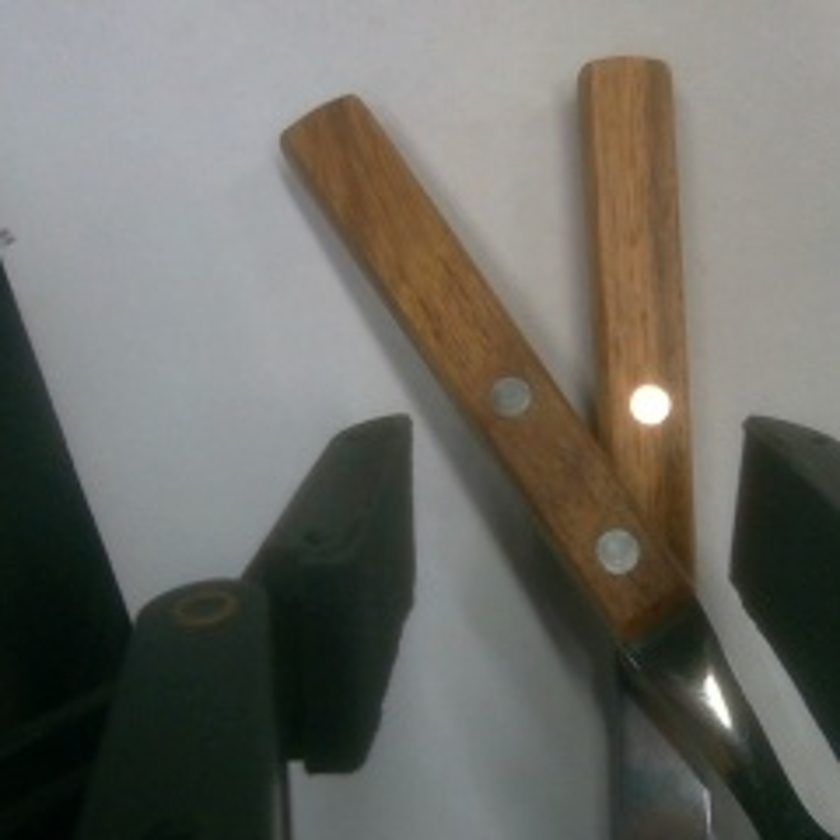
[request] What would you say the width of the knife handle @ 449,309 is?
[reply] The physical width of the knife handle @ 449,309 comes out to 1.4 centimeters.
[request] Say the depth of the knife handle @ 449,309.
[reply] In camera coordinates, the knife handle @ 449,309 has a depth of 11.6 centimeters.
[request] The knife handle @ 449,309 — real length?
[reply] End to end, the knife handle @ 449,309 spans about 9.7 centimeters.
